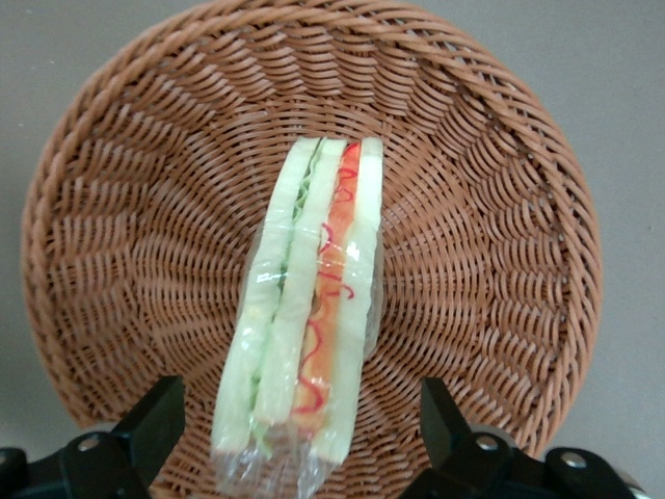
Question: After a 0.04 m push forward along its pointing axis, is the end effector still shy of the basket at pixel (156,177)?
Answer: yes

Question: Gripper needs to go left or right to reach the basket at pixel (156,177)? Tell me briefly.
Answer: To center on the basket at pixel (156,177), the arm must translate left.

